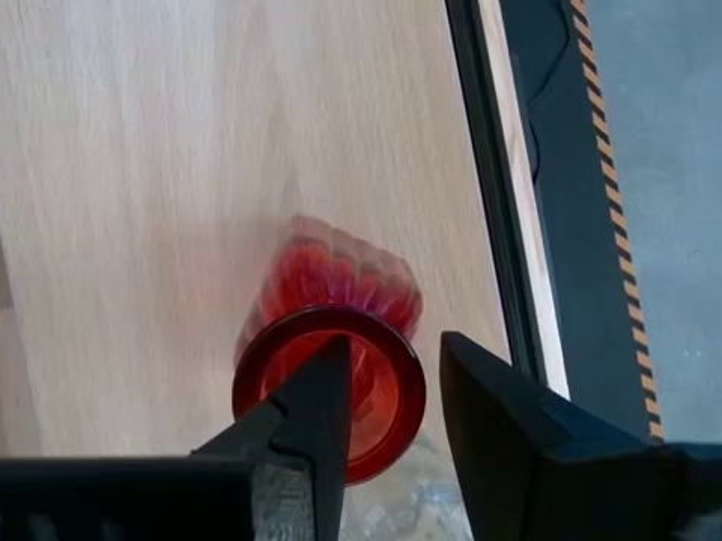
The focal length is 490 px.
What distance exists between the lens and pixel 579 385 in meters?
1.25

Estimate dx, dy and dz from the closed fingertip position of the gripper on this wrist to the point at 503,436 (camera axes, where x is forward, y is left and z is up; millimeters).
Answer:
(-39, -12, -5)

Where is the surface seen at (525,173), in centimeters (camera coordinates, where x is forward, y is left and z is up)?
(36.6, -12.3, 7.2)

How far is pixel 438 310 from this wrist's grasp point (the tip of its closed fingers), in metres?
0.10

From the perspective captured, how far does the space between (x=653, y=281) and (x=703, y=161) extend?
35.7 cm

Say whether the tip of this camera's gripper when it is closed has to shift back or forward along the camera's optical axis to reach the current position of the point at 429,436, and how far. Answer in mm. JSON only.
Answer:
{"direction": "forward", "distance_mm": 97}

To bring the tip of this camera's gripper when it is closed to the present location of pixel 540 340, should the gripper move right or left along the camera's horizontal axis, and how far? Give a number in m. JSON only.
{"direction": "right", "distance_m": 0.123}

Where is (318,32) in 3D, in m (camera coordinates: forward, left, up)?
(0.204, 0.018, 0.100)

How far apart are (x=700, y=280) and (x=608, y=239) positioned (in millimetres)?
301

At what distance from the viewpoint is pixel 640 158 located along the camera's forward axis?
4.257 feet

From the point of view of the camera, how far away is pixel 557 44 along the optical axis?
124.3 centimetres

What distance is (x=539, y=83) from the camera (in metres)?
1.23

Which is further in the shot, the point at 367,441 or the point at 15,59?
the point at 15,59

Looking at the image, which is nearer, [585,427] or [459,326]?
[585,427]

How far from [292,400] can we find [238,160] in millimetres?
147

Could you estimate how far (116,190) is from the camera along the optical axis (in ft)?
0.63

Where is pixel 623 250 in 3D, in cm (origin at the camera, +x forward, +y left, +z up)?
(127.4, -68.0, 5.2)

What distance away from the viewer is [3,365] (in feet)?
1.04

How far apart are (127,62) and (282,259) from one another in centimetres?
10.1

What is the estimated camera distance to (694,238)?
1.32m

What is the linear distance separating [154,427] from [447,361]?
146mm

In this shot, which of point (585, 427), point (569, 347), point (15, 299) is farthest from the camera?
point (569, 347)

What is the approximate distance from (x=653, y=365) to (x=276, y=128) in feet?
4.58

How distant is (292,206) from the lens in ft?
0.66

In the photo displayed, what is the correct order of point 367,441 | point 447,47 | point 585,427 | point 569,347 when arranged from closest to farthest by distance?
point 585,427 < point 367,441 < point 447,47 < point 569,347

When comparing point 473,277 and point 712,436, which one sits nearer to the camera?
point 473,277

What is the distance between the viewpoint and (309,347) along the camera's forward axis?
0.365 feet
